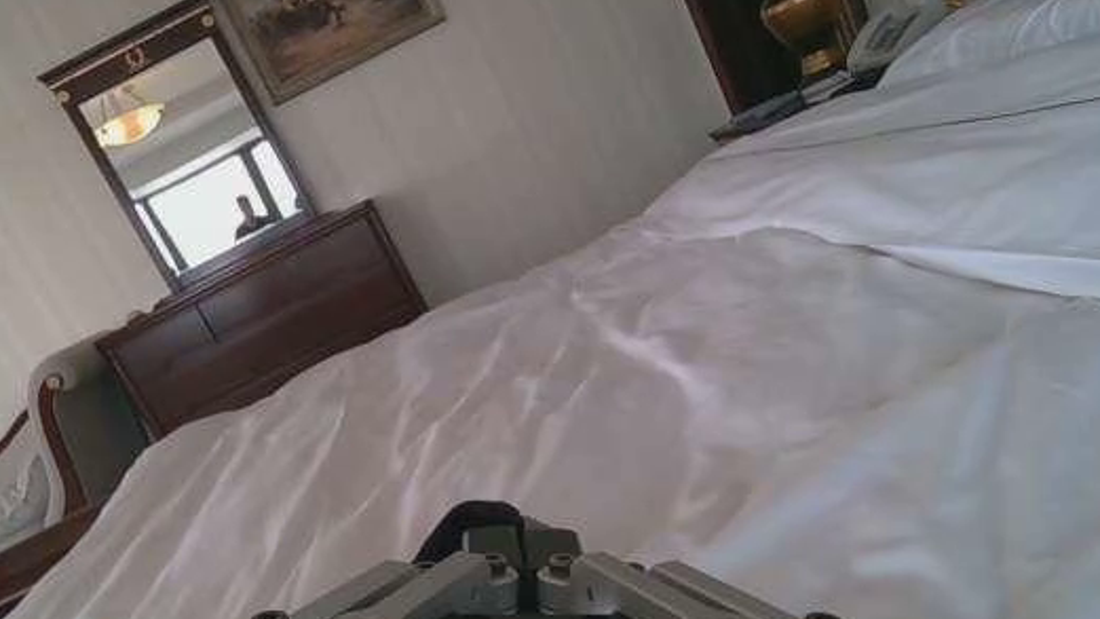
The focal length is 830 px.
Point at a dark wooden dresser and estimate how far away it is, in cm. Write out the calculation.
Pixel: (324, 288)
Opposite edges: (128, 392), (395, 252)
Apparent span = sqrt((395 - 128)^2 + (392 - 252)^2) = 301 px
Physical span ≈ 111.8 cm
Distance = focal length * physical span / apparent span = 830 * 111.8 / 301 = 308.3 cm
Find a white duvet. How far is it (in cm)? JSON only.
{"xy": [835, 383], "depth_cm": 57.3}
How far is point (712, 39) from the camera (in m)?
3.375
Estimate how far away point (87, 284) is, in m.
3.423
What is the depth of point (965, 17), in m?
1.518
